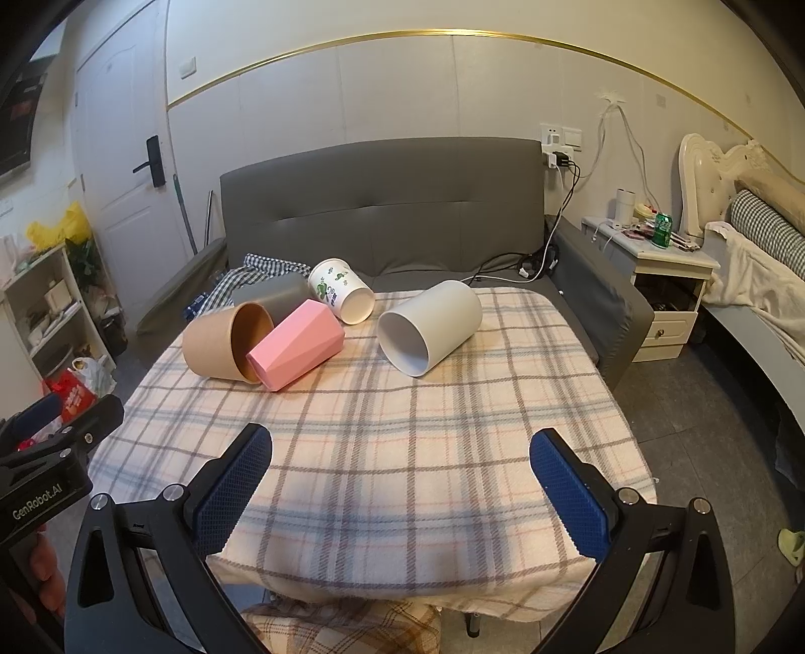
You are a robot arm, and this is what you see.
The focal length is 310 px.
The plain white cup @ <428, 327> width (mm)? 67 mm
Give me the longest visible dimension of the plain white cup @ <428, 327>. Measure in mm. 117 mm
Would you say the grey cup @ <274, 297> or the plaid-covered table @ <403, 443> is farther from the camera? the grey cup
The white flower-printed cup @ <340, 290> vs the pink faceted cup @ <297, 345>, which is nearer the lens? the pink faceted cup
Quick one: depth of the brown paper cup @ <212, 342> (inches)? 11 in
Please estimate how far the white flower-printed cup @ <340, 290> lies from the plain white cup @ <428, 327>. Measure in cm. 15 cm
